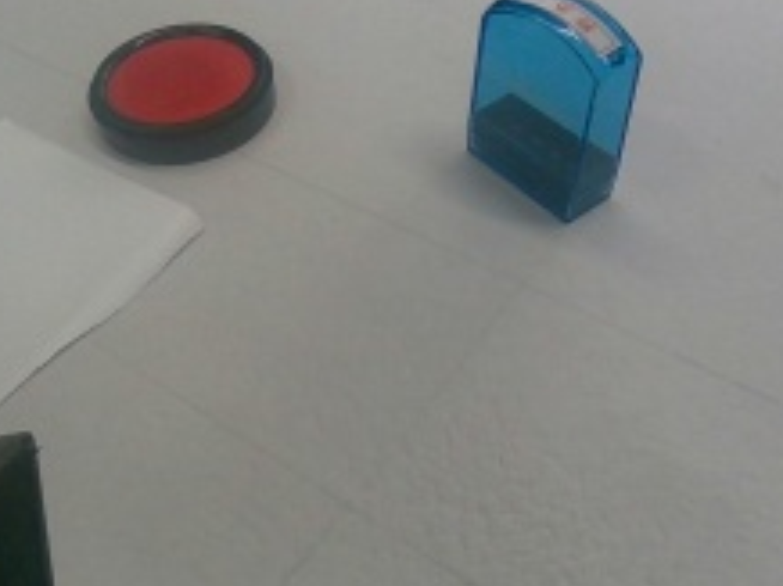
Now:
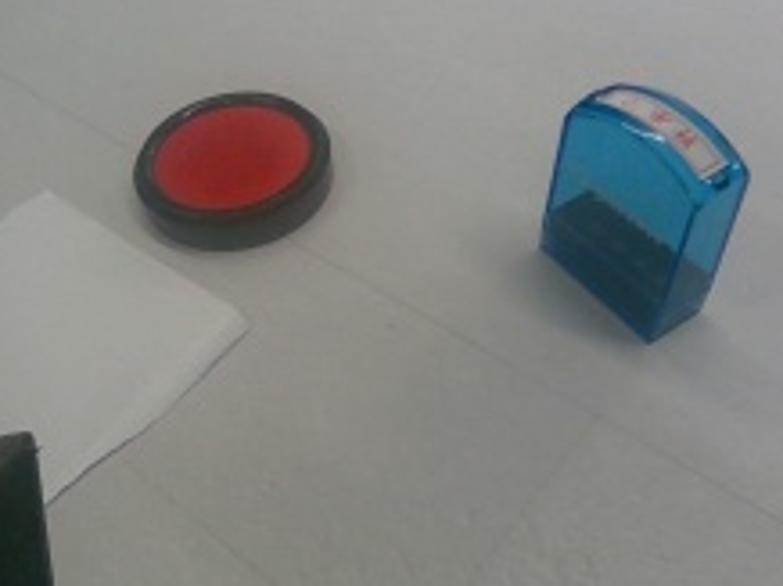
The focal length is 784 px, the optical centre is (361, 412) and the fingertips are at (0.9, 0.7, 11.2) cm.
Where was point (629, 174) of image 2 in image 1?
[540, 63]
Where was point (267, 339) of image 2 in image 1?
[222, 235]
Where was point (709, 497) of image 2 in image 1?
[623, 344]
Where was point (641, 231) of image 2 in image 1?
[554, 123]
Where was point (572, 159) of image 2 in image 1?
[491, 57]
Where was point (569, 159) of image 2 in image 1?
[488, 58]
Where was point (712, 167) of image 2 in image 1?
[609, 48]
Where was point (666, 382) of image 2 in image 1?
[582, 255]
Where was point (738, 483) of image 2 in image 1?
[647, 331]
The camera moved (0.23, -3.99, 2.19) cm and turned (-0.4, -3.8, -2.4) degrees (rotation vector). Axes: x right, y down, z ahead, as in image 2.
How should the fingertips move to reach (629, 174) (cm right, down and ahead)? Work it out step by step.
Same point in image 1: (540, 63)
Lens distortion: small
With the camera's turn undone = (540, 63) rotated by (0.4, 3.8, 2.4) degrees = (611, 59)
Parallax in y = 59 - 174 = -115 px
Pixels from centre = 59 - 412 = -353 px
Depth = (focal length * move down - pixels from centre * move ahead) / parallax = (784 * (-3.99) - (-353) * 2.19) / (-115) = (-3128.16 - (-773.07)) / (-115) = -2355.09 / (-115) = 20.5 cm
Right of the camera = (x - centre x) * depth / focal length = (629 - 361) * 20.5 / 784 = 7.0 cm
Down from the camera = (y - centre y) * depth / focal length = (174 - 412) * 20.5 / 784 = -6.2 cm
From the fingertips = (right, down, depth) - fingertips = (7.0, -6.2, 20.5) - (0.9, 0.7, 11.2) = (6.1, -6.9, 9.3) cm
Between the fingers? no
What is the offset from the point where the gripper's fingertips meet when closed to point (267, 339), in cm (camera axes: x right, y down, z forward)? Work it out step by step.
Same point in image 1: (222, 235)
Lens distortion: small
With the camera's turn undone = (222, 235) rotated by (0.4, 3.8, 2.4) degrees = (282, 226)
Parallax in y = 226 - 339 = -113 px
Pixels from centre = 226 - 412 = -186 px
Depth = (focal length * move down - pixels from centre * move ahead) / parallax = (784 * (-3.99) - (-186) * 2.19) / (-113) = (-3128.16 - (-407.34)) / (-113) = -2720.82 / (-113) = 24.1 cm
Right of the camera = (x - centre x) * depth / focal length = (267 - 361) * 24.1 / 784 = -2.9 cm
Down from the camera = (y - centre y) * depth / focal length = (339 - 412) * 24.1 / 784 = -2.2 cm
From the fingertips = (right, down, depth) - fingertips = (-2.9, -2.2, 24.1) - (0.9, 0.7, 11.2) = (-3.8, -2.9, 12.9) cm
Between the fingers? no
